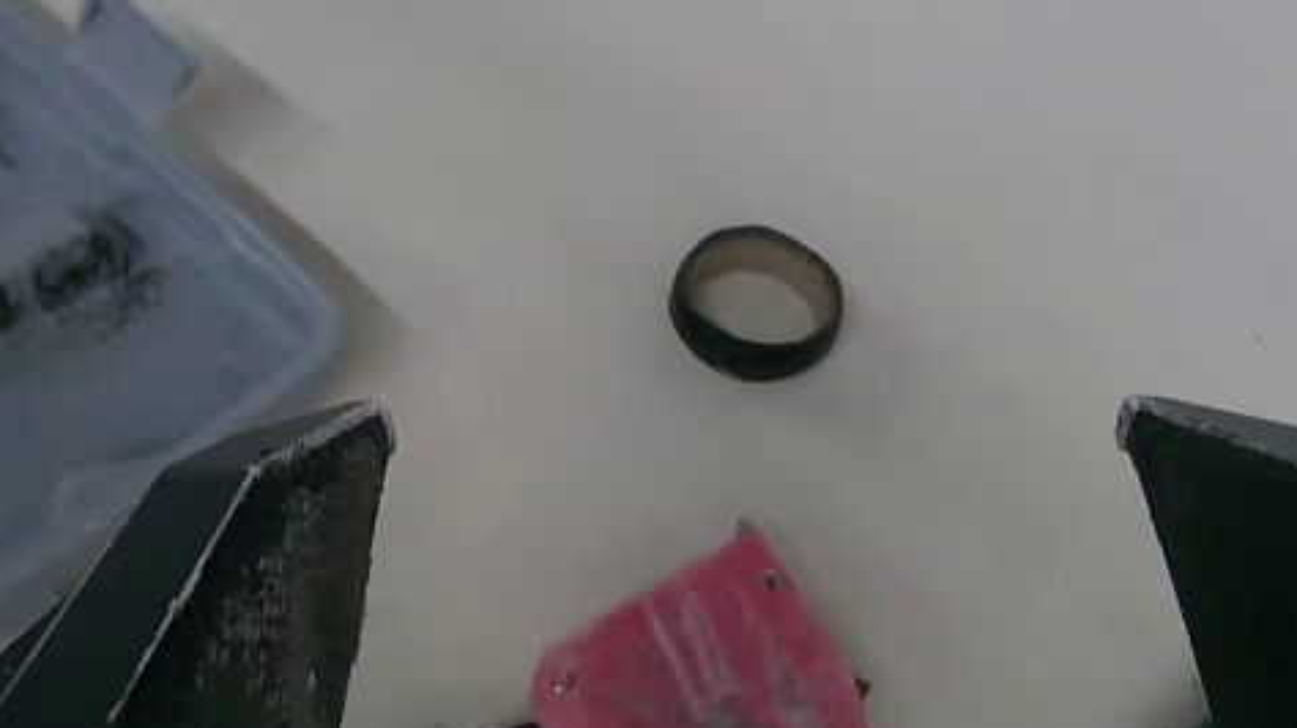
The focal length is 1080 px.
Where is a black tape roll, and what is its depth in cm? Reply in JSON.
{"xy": [759, 250], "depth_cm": 28.6}
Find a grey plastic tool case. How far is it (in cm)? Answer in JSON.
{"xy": [31, 310], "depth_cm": 24.3}
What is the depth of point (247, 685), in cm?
6.8
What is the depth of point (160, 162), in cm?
27.1
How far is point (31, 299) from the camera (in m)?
0.245
